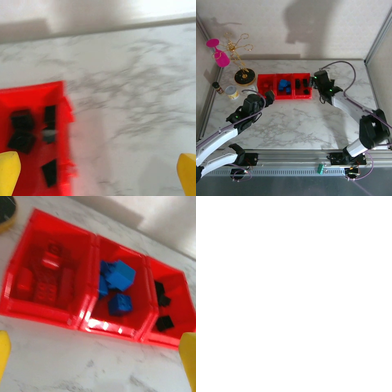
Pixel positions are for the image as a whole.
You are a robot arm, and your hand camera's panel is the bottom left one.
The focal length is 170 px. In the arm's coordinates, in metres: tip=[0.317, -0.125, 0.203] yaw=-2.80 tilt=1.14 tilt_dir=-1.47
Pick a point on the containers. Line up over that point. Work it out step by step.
Containers: pixel (41, 314)
Going straight down, the gripper lands at: (33, 372)
Offset right in the picture ≈ -0.009 m (measured in the arm's xy plane; from this camera angle, the point appears right of the landing spot)
Offset up in the picture ≈ 0.074 m
Picture right, in the arm's axes = (cos(yaw), sin(yaw)) = (cos(-2.80), sin(-2.80)) = (-0.942, -0.335)
Picture up, in the arm's axes = (-sin(yaw), cos(yaw)) = (0.335, -0.942)
Move = offset right × picture right + offset up × picture up = -0.009 × (-0.942, -0.335) + 0.074 × (0.335, -0.942) = (0.033, -0.067) m
New position = tip + move = (0.317, -0.125) + (0.033, -0.067) = (0.350, -0.192) m
Length of the move = √(0.033² + (-0.067)²) = 0.075 m
Lined up already (within 0.02 m)? 0.075 ≥ 0.02, so no
